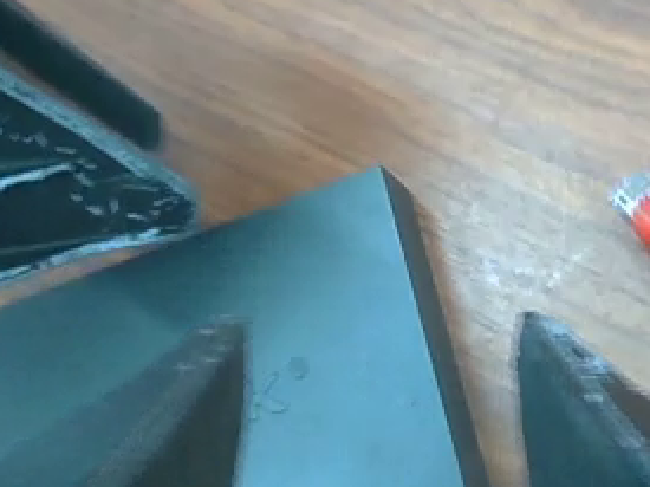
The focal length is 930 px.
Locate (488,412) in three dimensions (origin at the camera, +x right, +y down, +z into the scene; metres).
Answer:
(0.043, 0.044, 0.244)

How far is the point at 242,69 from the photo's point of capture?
11.82 inches

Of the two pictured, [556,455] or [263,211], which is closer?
[556,455]

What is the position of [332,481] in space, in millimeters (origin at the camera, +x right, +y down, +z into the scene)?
(2, 58, 230)

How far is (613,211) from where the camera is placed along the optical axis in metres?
0.24

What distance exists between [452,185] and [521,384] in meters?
0.13

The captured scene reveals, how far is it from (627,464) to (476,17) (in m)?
0.20

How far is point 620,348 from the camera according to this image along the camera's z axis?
234 millimetres

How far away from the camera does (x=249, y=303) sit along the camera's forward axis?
251 millimetres

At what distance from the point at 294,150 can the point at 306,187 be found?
0.01 m

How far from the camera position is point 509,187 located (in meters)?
0.26

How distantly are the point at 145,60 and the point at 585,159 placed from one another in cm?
15.2

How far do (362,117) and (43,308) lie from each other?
10.9cm

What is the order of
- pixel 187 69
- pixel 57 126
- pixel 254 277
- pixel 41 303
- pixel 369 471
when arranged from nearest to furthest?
pixel 57 126 → pixel 369 471 → pixel 254 277 → pixel 41 303 → pixel 187 69

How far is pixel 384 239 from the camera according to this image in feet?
0.79

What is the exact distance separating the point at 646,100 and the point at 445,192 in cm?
6.0

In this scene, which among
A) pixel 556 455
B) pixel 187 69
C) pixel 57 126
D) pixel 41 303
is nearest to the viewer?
pixel 556 455

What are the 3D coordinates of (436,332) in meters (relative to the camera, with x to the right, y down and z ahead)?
(0.029, 0.023, 0.239)

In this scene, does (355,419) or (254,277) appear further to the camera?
(254,277)

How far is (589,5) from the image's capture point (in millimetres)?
259

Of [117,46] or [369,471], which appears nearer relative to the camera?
[369,471]

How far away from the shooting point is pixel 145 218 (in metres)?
0.23

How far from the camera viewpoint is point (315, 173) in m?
0.28
